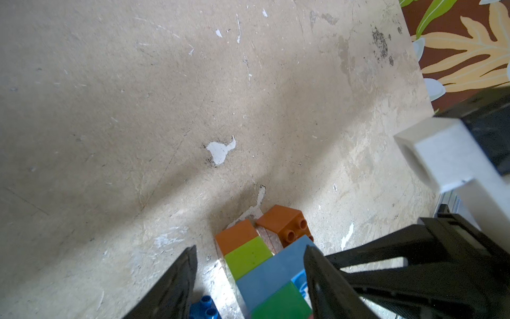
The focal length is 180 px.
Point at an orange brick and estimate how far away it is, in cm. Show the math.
Position in the image: (241, 233)
Endpoints: (219, 246), (252, 226)
Size in pixels = √((252 - 219)² + (246 - 226)²) = 39 px
True size ≈ 3.1 cm
Depth = focal length · true size / size in pixels = 180 · 3.1 / 39 = 14.3 cm
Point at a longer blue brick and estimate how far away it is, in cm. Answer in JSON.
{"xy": [282, 269], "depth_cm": 12.0}
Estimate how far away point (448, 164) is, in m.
0.08
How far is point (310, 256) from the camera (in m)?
0.09
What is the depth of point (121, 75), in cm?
13.7
